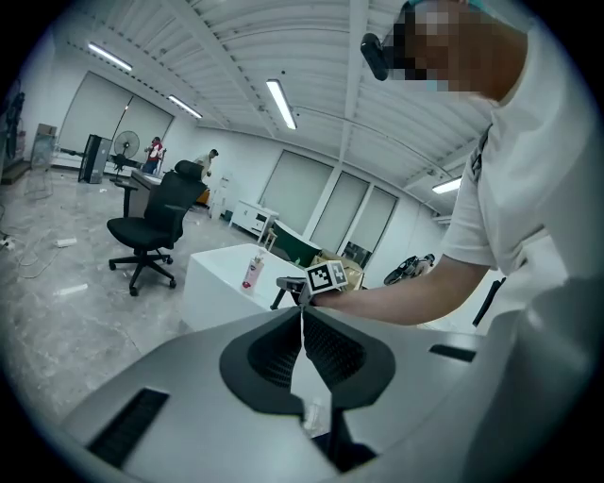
Input: Roughly how far is the bottle located at (252, 272) from the point at (278, 162) in the actual scene (meters)? A rough figure will do.
Output: 3.9
Input: I want the one farther from the camera, the point at (385, 158) or the point at (292, 158).
Output: point at (292, 158)
Input: delta depth the point at (323, 174) vs the bottle located at (252, 272) (meters)? A rough figure will do.
Output: 2.9
Input: Work out whether the point at (278, 162) or the point at (197, 221) is the more distant one.
Output: point at (278, 162)
Input: I need the actual distance from the point at (368, 228) to the point at (197, 221), not the on-screen one. (in meters) A rough figure will do.
Output: 4.1
Input: Measure how far the point at (385, 158) and the point at (292, 158) are from each other. (in meters) A rough figure will do.
Output: 2.4
Input: Can you tell how far the point at (193, 207) is from the camera (meters)? A rough figure will do.
Output: 3.5
